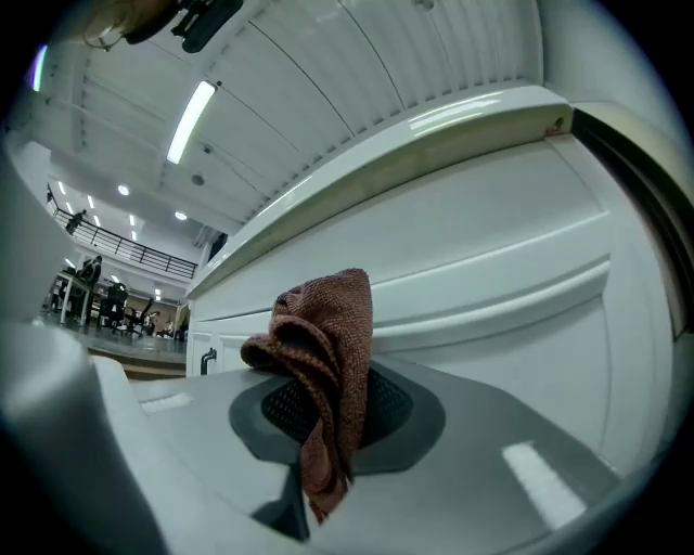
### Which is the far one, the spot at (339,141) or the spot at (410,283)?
the spot at (339,141)

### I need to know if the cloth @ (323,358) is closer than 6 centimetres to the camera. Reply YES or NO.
NO

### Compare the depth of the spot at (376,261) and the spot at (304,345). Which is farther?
the spot at (376,261)

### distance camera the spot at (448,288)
9.6 centimetres

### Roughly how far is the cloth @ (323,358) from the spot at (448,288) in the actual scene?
8.7 centimetres

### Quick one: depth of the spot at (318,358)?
7.6 centimetres

